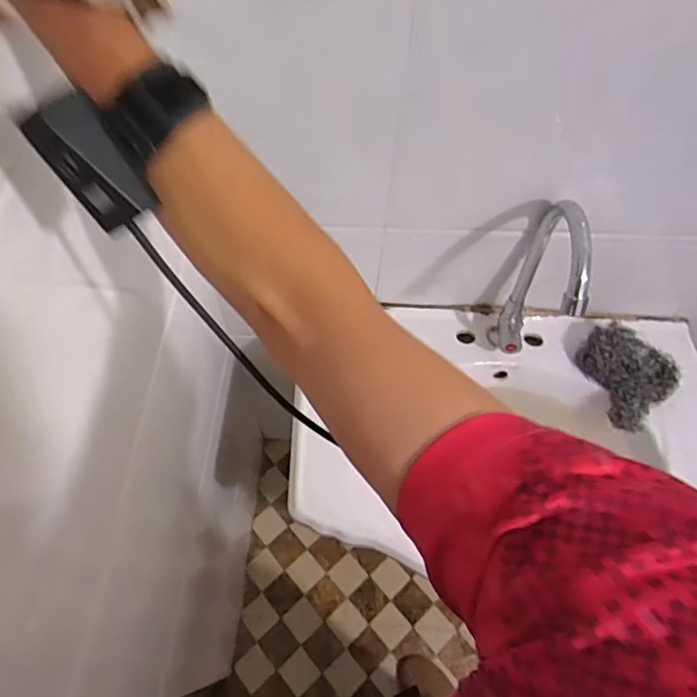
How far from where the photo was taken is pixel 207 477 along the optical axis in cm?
86.7

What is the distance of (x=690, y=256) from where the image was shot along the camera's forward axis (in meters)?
1.028

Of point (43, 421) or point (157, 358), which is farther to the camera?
point (157, 358)

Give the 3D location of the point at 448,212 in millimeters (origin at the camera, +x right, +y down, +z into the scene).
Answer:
(121, -166, 660)

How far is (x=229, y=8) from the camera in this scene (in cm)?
43.9

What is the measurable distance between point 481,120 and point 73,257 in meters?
0.415

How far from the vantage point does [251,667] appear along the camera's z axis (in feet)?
4.147

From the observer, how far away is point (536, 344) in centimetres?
83.7

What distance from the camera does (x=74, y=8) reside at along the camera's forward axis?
25.4 centimetres

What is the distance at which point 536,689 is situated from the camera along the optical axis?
174mm

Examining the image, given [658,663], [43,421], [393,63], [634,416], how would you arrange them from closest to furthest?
[658,663] < [43,421] < [393,63] < [634,416]

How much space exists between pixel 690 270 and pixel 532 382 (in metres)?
0.484

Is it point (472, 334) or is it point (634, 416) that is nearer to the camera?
point (634, 416)

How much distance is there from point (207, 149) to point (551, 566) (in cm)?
24.6

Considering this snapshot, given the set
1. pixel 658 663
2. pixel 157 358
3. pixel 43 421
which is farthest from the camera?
pixel 157 358

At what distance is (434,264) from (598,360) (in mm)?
265

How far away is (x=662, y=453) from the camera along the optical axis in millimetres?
755

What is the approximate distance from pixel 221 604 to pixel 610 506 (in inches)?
48.59

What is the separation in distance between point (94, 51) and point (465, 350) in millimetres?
659

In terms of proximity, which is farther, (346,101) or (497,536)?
(346,101)

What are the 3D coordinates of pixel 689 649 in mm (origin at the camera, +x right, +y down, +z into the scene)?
(90, 80, 156)

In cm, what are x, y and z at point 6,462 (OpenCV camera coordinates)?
(-21.6, 7.2, 33.5)

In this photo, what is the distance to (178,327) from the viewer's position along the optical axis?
2.110 ft
